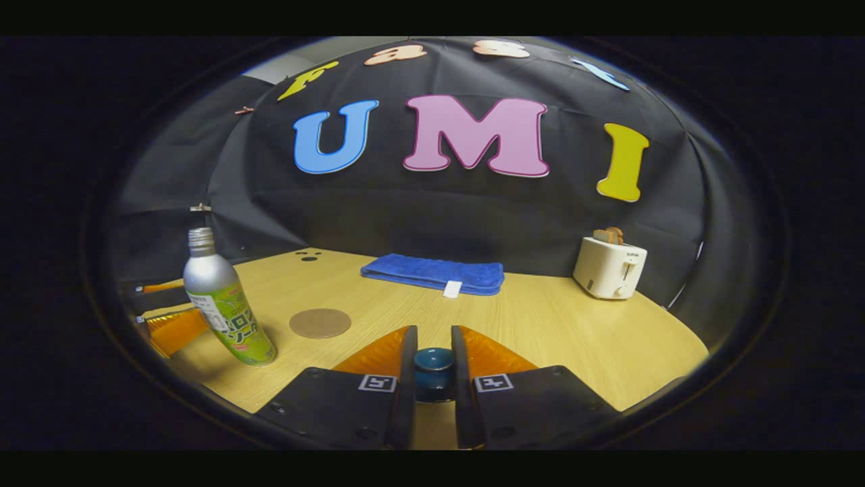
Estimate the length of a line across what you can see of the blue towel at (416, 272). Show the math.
Real span ≈ 34.1 cm
Edge pixels: (362, 267), (503, 280)
Span in the image = √((503 - 362)² + (280 - 267)²) = 142 px
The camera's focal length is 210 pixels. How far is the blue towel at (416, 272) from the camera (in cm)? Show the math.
Depth = focal length · real span / span in the image = 210 · 34.1 / 142 = 50.4 cm
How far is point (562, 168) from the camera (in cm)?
37.5
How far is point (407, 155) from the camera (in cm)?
45.0
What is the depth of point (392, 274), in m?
0.47
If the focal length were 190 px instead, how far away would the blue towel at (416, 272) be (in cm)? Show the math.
Depth = focal length · real span / span in the image = 190 · 34.1 / 142 = 45.6 cm
